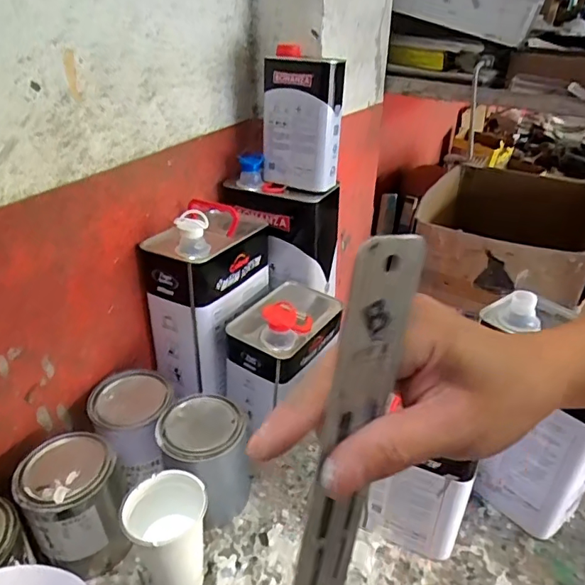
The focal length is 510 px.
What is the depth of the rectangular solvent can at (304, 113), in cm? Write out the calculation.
Edges: (306, 58), (296, 190)
Actual size ≈ 18.9 cm
Apparent size = √((306 - 296)² + (190 - 58)²) = 132 px
Distance from the camera = focal length × actual size / apparent size = 510 × 18.9 / 132 = 73.0 cm
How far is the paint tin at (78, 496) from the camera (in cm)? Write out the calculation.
Edges: (82, 431), (82, 578)
Actual size ≈ 17.1 cm
Apparent size = 578 - 431 = 147 px
Distance from the camera = focal length × actual size / apparent size = 510 × 17.1 / 147 = 59.3 cm
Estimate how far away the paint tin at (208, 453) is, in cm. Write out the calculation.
Edges: (206, 395), (207, 528)
Actual size ≈ 17.1 cm
Apparent size = √((207 - 206)² + (528 - 395)²) = 133 px
Distance from the camera = focal length × actual size / apparent size = 510 × 17.1 / 133 = 65.6 cm
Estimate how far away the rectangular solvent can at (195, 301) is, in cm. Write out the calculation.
Edges: (217, 203), (217, 395)
Actual size ≈ 28.4 cm
Apparent size = 395 - 203 = 192 px
Distance from the camera = focal length × actual size / apparent size = 510 × 28.4 / 192 = 75.4 cm
